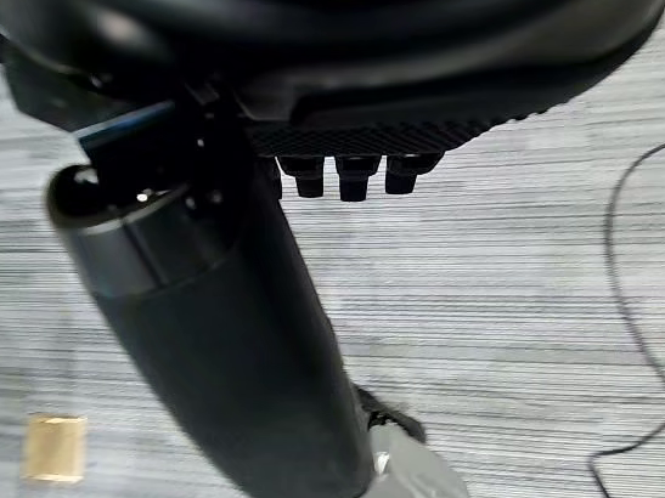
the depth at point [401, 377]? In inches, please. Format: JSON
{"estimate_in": 23.1}
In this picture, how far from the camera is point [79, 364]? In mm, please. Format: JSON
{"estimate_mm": 674}
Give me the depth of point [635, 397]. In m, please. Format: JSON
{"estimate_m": 0.532}
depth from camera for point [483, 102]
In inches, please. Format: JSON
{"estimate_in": 2.3}
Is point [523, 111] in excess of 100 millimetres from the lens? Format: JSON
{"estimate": false}
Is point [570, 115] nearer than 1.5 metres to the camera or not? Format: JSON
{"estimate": true}
